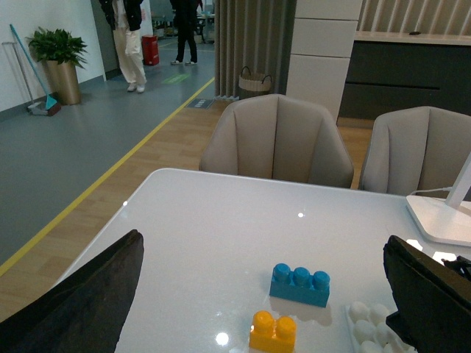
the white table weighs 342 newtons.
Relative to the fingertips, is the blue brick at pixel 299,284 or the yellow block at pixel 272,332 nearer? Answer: yellow block
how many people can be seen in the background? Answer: there are two people, both only partly in view.
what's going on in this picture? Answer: a white table with a few toy building bricks on it sits in a room with beige chairs, a potted plant and people standing in the background, with dark gripper fingers at the edges of the view.
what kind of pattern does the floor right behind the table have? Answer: it has a wood plank pattern.
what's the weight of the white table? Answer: 342 newtons
